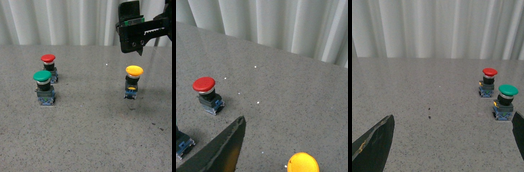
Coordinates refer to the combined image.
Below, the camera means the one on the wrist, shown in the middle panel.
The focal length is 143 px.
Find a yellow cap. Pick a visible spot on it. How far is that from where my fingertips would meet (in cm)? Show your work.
Where the fingertips would meet: pixel (294, 119), depth ≈ 10.0 cm
Yellow cap: pixel (303, 163), depth ≈ 17.5 cm
Forward = object depth − fingertip depth = 17.5 − 10.0 = 7.5 cm
Right of the fingertips ≈ 1.7 cm
Down from the fingertips ≈ 7.1 cm
Distance = √(forward² + right² + down²) = √(7.5² + 1.7² + 7.1²) = 10.5 cm
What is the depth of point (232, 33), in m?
0.599
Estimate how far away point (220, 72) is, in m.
0.413
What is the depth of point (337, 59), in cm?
51.6
